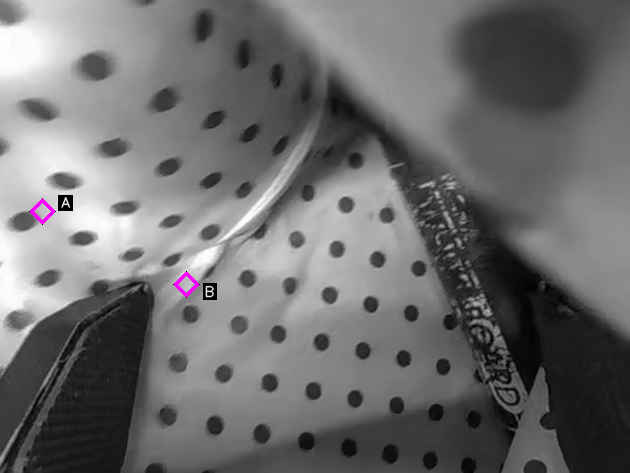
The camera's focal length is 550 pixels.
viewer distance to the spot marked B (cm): 10.5
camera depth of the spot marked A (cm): 8.3
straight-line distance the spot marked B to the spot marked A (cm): 3.1
